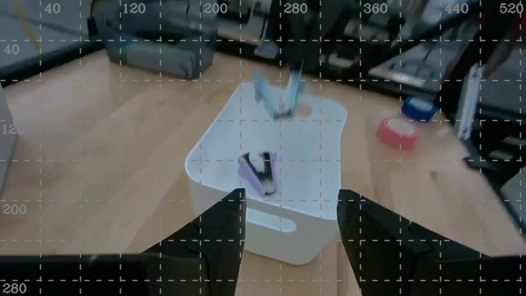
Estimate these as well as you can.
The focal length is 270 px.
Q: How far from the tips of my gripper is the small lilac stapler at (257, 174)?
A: about 201 millimetres
